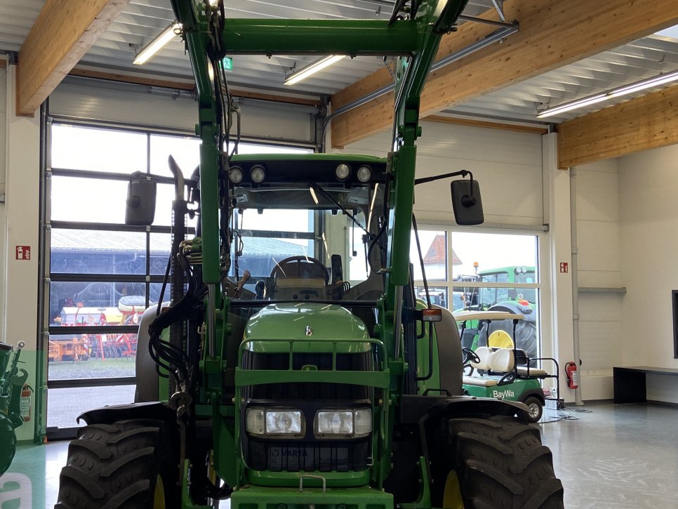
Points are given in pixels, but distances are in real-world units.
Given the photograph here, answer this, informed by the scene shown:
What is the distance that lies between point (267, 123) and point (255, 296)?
830 centimetres

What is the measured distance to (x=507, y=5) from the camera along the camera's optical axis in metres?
9.64

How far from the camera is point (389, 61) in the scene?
11.5 meters

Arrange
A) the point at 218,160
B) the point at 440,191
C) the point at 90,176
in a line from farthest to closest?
the point at 440,191, the point at 90,176, the point at 218,160

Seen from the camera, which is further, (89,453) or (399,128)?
(399,128)

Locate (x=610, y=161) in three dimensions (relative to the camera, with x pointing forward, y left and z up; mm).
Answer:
(16291, -5365, 1852)

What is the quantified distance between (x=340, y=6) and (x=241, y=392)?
22.9 ft

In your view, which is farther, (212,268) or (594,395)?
(594,395)

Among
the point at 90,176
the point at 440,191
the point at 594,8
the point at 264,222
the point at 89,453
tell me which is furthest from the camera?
the point at 440,191

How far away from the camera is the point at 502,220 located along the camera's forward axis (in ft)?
48.1

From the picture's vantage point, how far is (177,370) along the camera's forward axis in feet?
13.2

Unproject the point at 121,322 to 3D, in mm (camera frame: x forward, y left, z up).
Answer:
(11081, 3051, -953)

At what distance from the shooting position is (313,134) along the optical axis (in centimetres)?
1291

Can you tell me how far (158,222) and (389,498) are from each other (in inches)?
357

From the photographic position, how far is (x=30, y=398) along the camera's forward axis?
9.98m

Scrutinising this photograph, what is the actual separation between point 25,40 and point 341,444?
851 cm

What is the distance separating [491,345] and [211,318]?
930 cm

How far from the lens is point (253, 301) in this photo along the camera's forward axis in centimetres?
412

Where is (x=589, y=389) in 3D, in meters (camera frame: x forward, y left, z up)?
(15.59, -4.75, -2.57)

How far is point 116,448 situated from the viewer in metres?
3.13

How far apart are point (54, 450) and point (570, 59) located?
295 inches

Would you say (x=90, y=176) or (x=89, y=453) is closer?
(x=89, y=453)

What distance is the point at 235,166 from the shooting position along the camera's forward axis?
14.2 ft
